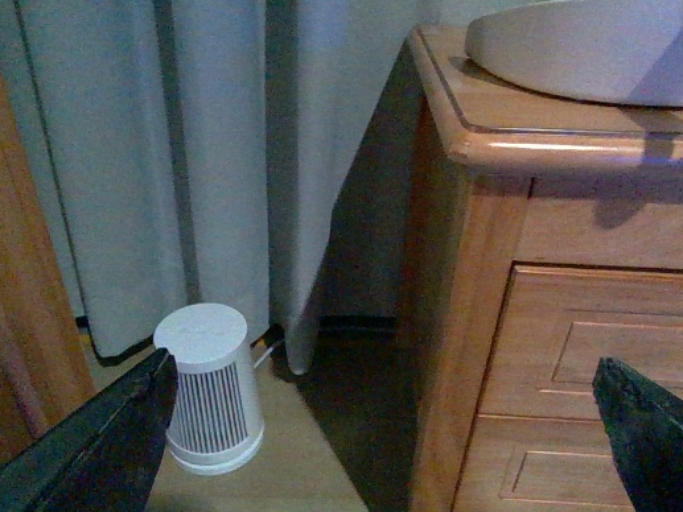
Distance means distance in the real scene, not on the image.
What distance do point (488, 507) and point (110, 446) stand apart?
51.9cm

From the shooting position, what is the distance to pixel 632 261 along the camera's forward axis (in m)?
0.35

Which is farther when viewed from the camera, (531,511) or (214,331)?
(214,331)

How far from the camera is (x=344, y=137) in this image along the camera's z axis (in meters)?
0.72

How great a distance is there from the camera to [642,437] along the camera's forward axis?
0.283 ft

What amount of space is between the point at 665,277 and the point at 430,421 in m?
0.21

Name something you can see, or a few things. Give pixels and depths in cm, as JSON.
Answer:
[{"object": "small white slatted cylinder", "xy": [209, 388], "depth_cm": 63.9}]

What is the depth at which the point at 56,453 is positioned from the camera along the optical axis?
0.235 ft

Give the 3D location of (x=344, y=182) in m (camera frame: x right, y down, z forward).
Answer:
(0.004, -0.105, 0.761)

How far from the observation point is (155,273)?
778mm

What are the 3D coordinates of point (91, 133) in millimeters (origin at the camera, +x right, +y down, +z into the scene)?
(-302, -148, 633)

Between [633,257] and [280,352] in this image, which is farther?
[280,352]

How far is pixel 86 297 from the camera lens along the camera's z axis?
735mm

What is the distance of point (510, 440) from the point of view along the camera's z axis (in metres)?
0.45

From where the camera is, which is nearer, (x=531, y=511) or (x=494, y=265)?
(x=494, y=265)

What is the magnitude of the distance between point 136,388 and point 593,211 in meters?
0.31

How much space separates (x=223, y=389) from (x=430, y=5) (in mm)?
521

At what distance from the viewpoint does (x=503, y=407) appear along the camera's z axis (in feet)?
1.40
